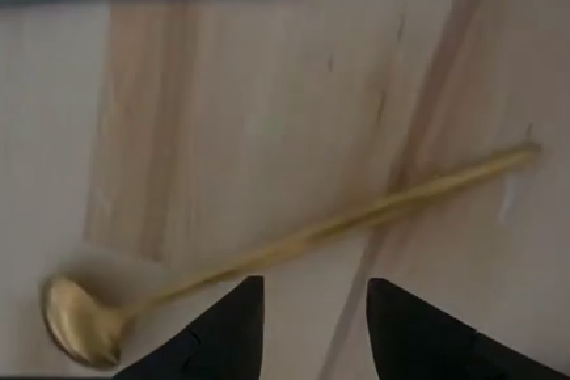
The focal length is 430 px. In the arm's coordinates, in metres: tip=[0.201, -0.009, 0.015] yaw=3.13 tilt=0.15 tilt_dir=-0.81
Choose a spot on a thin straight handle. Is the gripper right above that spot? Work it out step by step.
Thin straight handle: at (270, 262)
Where the gripper would land: (325, 271)
Error right in the picture: about -0.017 m
Error up in the picture: about 0.002 m
Picture right, in the arm's axes = (cos(yaw), sin(yaw)) = (cos(3.13), sin(3.13)) = (-1.000, 0.012)
Picture up, in the arm's axes = (-sin(yaw), cos(yaw)) = (-0.012, -1.000)
Move = error right * picture right + error up * picture up = -0.017 * (-1.000, 0.012) + 0.002 * (-0.012, -1.000) = (0.017, -0.002) m
New position = tip + move = (0.201, -0.009) + (0.017, -0.002) = (0.218, -0.011) m
Length of the move = sqrt(0.017^2 + (-0.002)^2) = 0.017 m
Lined up (within 0.02 m)? 0.017 < 0.02, so yes
